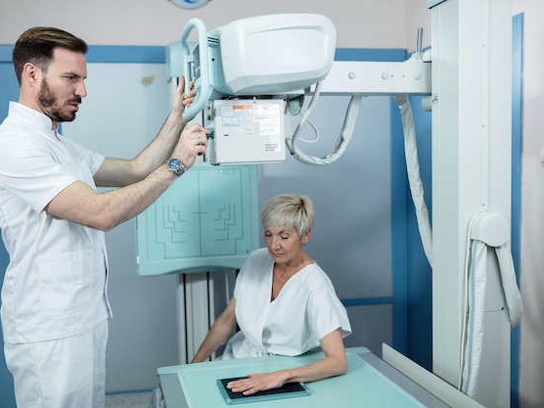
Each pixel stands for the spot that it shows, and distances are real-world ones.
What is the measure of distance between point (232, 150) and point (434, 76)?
0.61 metres

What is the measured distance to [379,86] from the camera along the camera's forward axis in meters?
1.66

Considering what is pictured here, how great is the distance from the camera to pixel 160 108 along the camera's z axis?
2929mm

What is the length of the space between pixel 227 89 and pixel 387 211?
1948mm

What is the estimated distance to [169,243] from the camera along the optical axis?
2.33 metres

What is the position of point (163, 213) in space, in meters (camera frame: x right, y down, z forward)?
(-0.41, 0.04, 2.31)

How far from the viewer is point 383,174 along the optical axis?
10.4 feet

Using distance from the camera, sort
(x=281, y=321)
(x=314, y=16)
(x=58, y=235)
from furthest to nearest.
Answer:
1. (x=281, y=321)
2. (x=58, y=235)
3. (x=314, y=16)

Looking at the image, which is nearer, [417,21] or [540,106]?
[540,106]

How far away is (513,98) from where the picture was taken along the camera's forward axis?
225cm

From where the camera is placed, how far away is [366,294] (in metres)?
3.22

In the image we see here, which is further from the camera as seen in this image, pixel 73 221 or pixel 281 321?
pixel 281 321

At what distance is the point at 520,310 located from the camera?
64.9 inches

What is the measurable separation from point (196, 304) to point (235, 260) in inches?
9.7

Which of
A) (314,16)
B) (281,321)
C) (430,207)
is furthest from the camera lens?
(430,207)

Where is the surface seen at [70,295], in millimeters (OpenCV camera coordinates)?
(-530, 242, 1617)

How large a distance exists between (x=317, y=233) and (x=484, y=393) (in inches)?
60.7

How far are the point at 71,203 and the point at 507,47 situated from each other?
3.80 feet

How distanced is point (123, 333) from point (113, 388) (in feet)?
0.92

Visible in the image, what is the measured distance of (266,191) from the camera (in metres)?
3.06

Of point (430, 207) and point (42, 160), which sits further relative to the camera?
point (430, 207)

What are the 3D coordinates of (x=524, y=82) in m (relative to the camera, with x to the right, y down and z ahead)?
(0.90, -0.43, 2.21)

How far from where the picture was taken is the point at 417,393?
1628 mm
